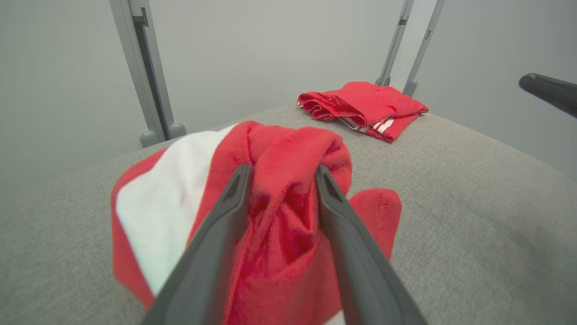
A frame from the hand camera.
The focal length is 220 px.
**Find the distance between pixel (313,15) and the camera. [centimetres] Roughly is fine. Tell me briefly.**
Pixel (313,15) is at a depth of 66 cm.

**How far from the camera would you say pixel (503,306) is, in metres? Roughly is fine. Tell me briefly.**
Along the camera's viewing axis, pixel (503,306) is 0.15 m out.

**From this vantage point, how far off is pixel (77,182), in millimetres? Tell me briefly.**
The distance from the camera to pixel (77,182) is 199 mm.

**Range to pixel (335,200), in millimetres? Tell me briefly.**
The camera sees pixel (335,200) at a depth of 88 mm.

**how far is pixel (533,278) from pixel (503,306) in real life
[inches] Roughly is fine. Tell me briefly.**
Measured point to point, pixel (503,306) and pixel (533,278) are 2 in apart.

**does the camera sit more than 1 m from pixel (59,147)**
No.

